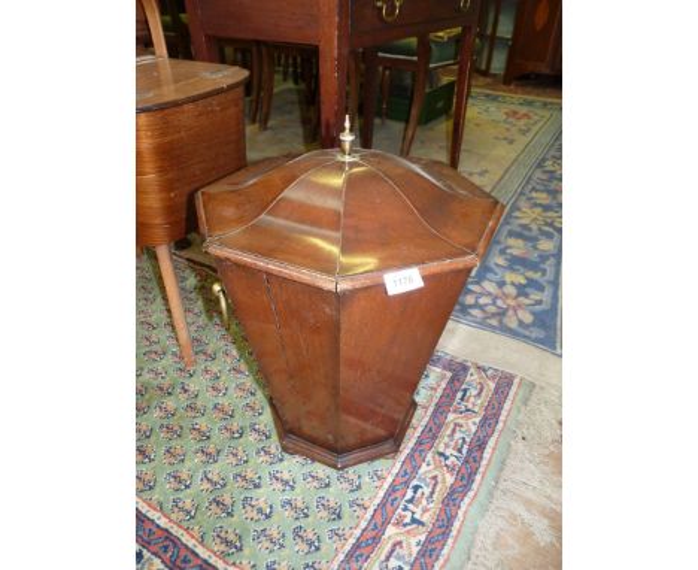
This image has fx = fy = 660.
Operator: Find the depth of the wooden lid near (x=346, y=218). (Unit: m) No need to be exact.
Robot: 1.05 m
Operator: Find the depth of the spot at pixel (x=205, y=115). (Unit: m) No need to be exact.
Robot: 1.28 m
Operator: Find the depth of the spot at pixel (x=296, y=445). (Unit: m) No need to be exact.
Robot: 1.31 m
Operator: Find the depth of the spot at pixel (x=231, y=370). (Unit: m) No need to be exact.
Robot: 1.49 m
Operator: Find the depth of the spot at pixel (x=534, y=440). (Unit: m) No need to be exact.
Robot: 1.34 m
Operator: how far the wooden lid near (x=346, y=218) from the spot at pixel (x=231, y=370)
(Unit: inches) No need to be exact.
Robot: 23 in
